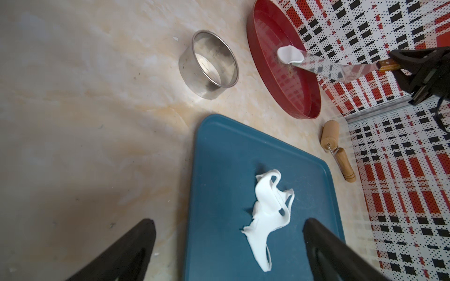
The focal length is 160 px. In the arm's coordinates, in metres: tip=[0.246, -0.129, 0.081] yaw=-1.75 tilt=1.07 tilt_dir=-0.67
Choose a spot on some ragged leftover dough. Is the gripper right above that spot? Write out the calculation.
Ragged leftover dough: pixel (267, 212)
Where the gripper would land: (177, 223)
Error right in the picture: about 0.119 m
Error up in the picture: about 0.009 m
Picture right, in the arm's axes = (cos(yaw), sin(yaw)) = (cos(-1.75), sin(-1.75)) = (-0.178, -0.984)
Picture up, in the arm's axes = (-sin(yaw), cos(yaw)) = (0.984, -0.178)
Move = error right * picture right + error up * picture up = 0.119 * (-0.178, -0.984) + 0.009 * (0.984, -0.178) = (-0.012, -0.119) m
Target = tip + move = (0.246, -0.129) + (-0.012, -0.119) = (0.234, -0.248) m
Length of the move = sqrt((-0.012)^2 + (-0.119)^2) = 0.120 m
Lined up (within 0.02 m)? 0.120 >= 0.02, so no
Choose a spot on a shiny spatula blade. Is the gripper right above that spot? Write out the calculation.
Shiny spatula blade: pixel (326, 69)
Where the gripper would land: (177, 223)
Error right in the picture: about 0.296 m
Error up in the picture: about 0.304 m
Picture right, in the arm's axes = (cos(yaw), sin(yaw)) = (cos(-1.75), sin(-1.75)) = (-0.178, -0.984)
Picture up, in the arm's axes = (-sin(yaw), cos(yaw)) = (0.984, -0.178)
Move = error right * picture right + error up * picture up = 0.296 * (-0.178, -0.984) + 0.304 * (0.984, -0.178) = (0.246, -0.345) m
Target = tip + move = (0.246, -0.129) + (0.246, -0.345) = (0.492, -0.474) m
Length of the move = sqrt(0.246^2 + (-0.345)^2) = 0.424 m
Lined up (within 0.02 m)? 0.424 >= 0.02, so no
